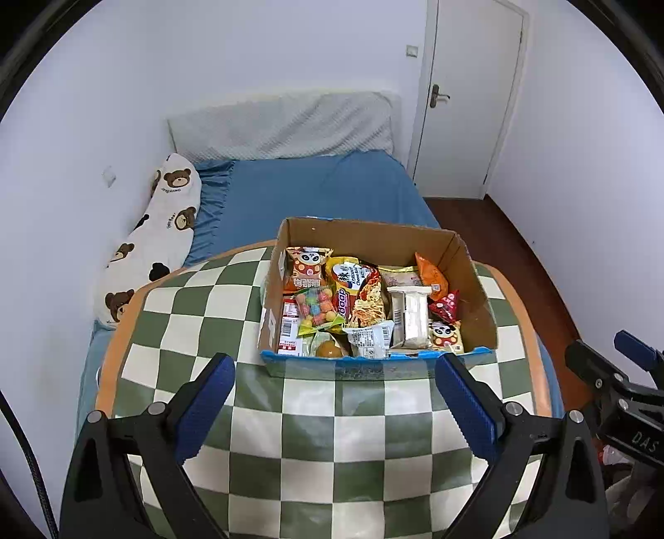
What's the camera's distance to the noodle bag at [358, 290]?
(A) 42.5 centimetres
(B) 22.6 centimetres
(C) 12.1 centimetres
(A) 42.5 centimetres
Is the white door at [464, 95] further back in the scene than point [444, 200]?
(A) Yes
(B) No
(B) No
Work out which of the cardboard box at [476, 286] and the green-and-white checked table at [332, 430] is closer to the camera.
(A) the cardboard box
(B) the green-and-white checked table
(B) the green-and-white checked table
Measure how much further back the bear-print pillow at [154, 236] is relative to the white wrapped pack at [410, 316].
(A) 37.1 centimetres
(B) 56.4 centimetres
(B) 56.4 centimetres
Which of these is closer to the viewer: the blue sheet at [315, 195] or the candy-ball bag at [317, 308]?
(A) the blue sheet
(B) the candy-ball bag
(B) the candy-ball bag
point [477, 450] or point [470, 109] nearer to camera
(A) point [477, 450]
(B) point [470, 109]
(A) point [477, 450]
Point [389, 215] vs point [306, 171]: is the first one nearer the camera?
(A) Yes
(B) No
(A) Yes
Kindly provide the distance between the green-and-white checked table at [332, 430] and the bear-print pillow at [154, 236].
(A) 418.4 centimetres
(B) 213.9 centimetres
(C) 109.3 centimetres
(C) 109.3 centimetres
